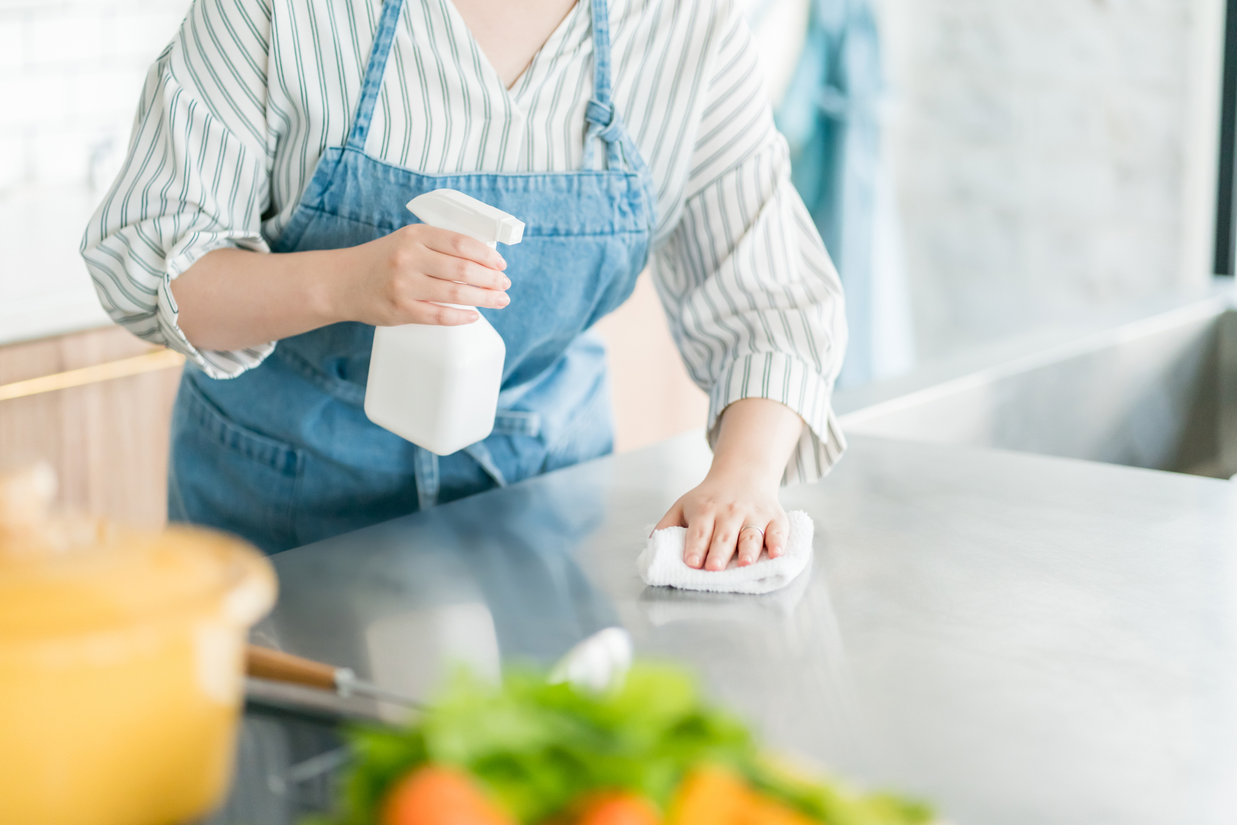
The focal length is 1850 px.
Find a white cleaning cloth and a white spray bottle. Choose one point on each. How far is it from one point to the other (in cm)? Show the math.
White cleaning cloth: at (732, 576), depth ≈ 139.7 cm
White spray bottle: at (441, 358), depth ≈ 136.6 cm
Offset in the image plane ≈ 27.2 cm
Depth offset = 139.7 - 136.6 = 3.1 cm
Straight-line distance = √(offset in the image plane² + depth offset²) = √(27.2² + 3.1²) = 27.4 cm
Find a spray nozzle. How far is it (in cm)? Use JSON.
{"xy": [466, 217], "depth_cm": 134.4}
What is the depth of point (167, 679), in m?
0.941
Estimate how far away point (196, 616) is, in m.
0.935
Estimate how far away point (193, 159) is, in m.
1.501
